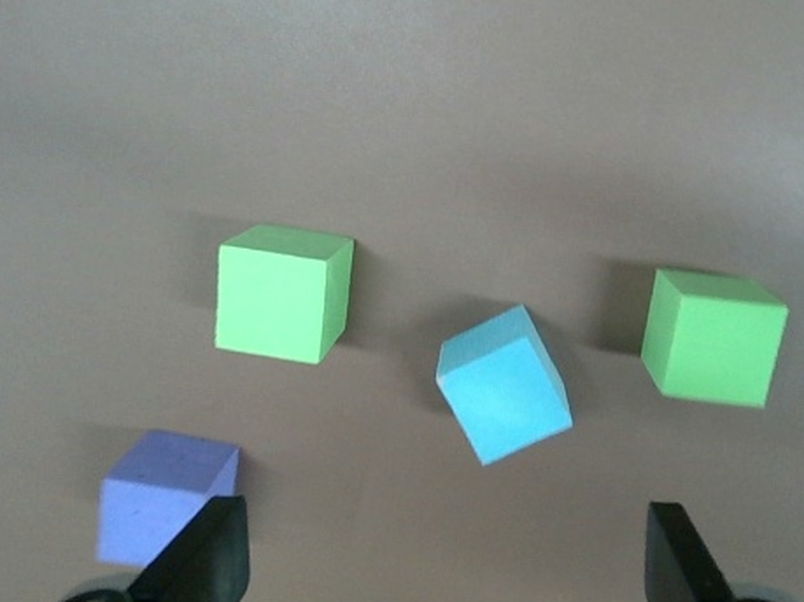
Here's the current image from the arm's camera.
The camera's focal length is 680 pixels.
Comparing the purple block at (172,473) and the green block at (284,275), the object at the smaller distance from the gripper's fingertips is the green block.
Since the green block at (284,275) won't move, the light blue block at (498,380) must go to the left in the image to meet it.
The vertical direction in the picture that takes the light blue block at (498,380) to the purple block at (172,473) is down.
